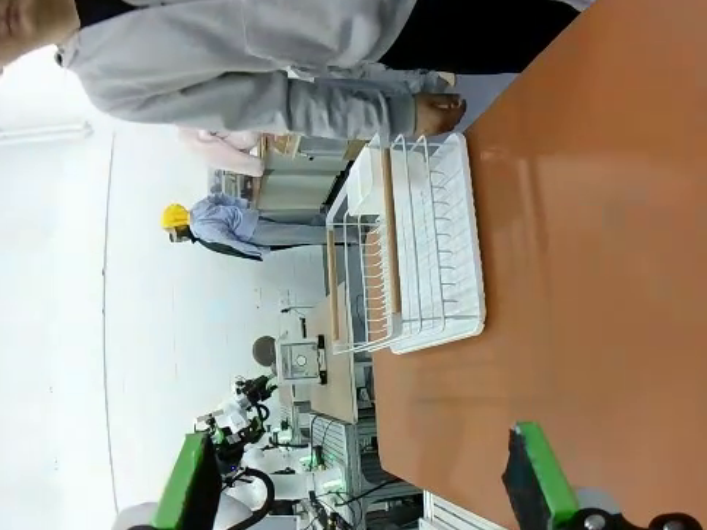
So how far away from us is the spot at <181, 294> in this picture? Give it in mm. 3835
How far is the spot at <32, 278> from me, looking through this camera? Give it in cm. 353.5
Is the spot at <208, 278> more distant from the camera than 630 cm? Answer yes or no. No.
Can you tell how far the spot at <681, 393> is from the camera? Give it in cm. 38.5
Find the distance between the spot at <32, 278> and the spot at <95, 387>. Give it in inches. 38.8
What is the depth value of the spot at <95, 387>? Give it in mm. 3474
